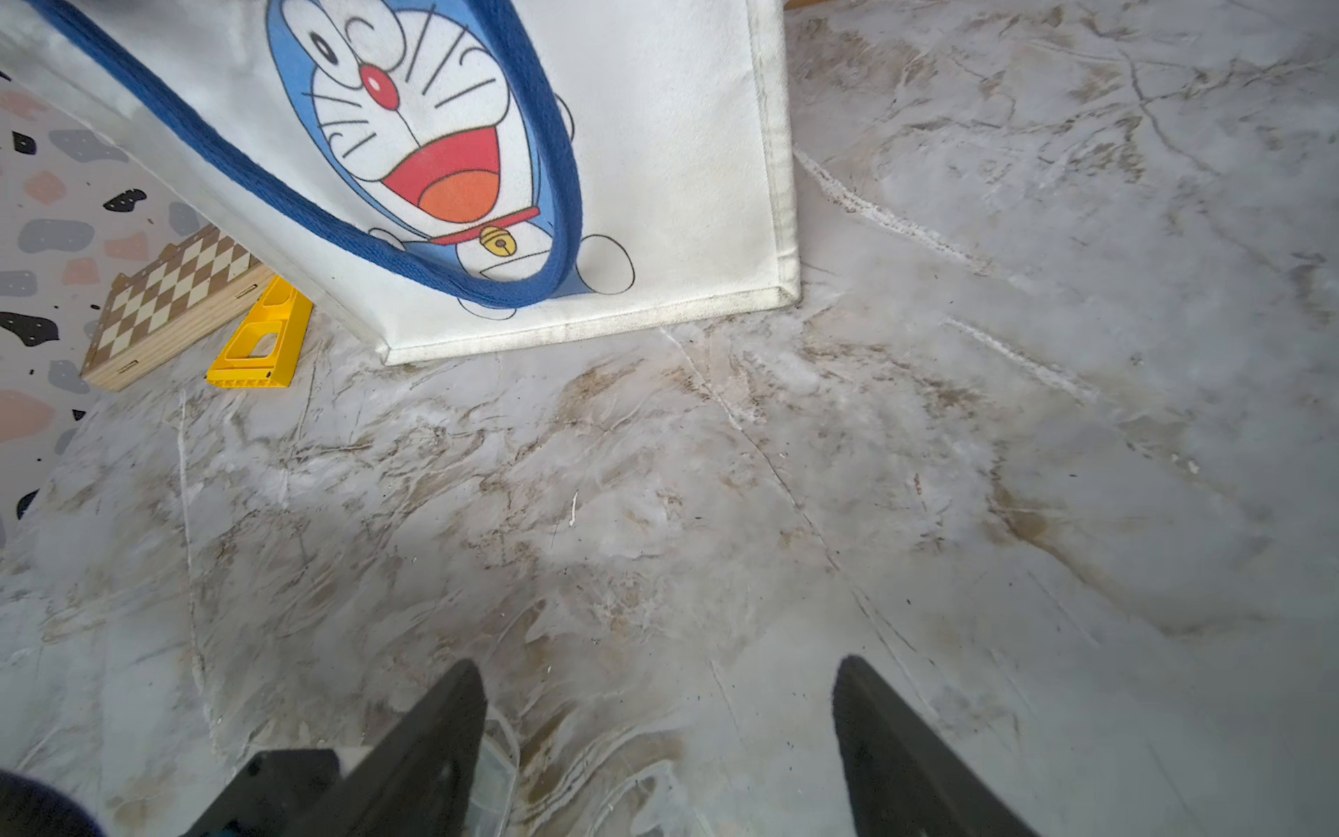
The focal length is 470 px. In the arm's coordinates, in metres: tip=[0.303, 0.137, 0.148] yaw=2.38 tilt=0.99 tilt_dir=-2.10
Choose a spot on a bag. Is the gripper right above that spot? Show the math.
Bag: at (674, 145)
Spot straight below the gripper: (760, 683)
Gap right in the picture ≈ -0.004 m
Gap up in the picture ≈ 0.192 m
Picture right, in the arm's axes = (cos(yaw), sin(yaw)) = (cos(2.38), sin(2.38)) = (-0.724, 0.690)
Picture up, in the arm's axes = (-sin(yaw), cos(yaw)) = (-0.690, -0.724)
Move = gap right × picture right + gap up × picture up = -0.004 × (-0.724, 0.690) + 0.192 × (-0.690, -0.724) = (-0.130, -0.142) m
Target = tip + move = (0.303, 0.137) + (-0.130, -0.142) = (0.173, -0.005) m
Length of the move = √((-0.130)² + (-0.142)²) = 0.193 m
Lined up (within 0.02 m)? 0.193 ≥ 0.02, so no
